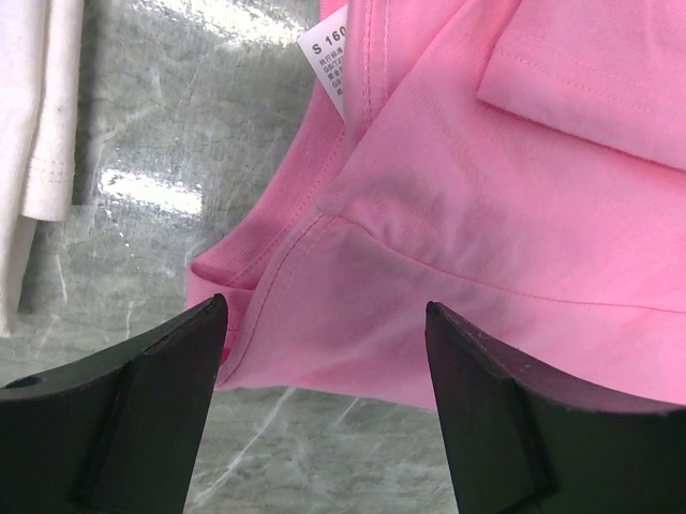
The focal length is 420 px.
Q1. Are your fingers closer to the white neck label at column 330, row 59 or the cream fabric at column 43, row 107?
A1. The white neck label

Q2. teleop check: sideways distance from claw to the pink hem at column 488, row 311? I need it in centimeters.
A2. 6.5 centimeters right

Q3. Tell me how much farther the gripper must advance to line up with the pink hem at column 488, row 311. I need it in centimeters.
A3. 1.1 centimeters

